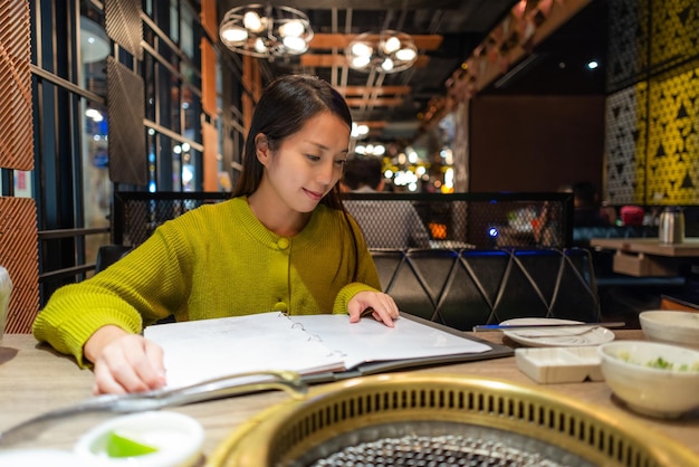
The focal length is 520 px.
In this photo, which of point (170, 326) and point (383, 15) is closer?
point (170, 326)

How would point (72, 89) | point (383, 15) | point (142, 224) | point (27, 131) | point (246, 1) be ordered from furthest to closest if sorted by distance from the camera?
1. point (383, 15)
2. point (246, 1)
3. point (72, 89)
4. point (142, 224)
5. point (27, 131)

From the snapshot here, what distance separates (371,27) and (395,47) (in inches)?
122

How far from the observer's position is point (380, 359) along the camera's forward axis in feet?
2.61

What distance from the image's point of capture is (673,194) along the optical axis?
20.4ft

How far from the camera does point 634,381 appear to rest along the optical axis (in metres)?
0.61

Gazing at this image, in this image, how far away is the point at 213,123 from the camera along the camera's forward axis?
706 centimetres

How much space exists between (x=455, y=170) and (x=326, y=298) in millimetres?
10552

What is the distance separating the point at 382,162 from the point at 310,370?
12.0 feet

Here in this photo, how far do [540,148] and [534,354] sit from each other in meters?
9.66

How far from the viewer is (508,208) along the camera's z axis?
8.48 feet

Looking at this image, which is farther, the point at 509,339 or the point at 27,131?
the point at 27,131

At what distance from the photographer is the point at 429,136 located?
61.3 feet

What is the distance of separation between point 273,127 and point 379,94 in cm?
1124

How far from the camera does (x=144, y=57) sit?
433 centimetres

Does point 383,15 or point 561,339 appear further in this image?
point 383,15

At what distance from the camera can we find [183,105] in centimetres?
584

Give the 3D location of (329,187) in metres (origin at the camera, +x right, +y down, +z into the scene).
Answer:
(-0.05, -0.12, 1.34)

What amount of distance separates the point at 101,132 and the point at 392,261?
7.81 ft

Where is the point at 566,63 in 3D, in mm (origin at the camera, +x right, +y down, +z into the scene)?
(3171, -2486, 7578)

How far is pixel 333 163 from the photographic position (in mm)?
1324

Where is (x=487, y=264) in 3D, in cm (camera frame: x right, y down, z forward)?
(55, 12, 207)

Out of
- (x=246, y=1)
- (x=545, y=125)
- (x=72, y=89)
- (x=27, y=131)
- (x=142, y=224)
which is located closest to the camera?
(x=27, y=131)
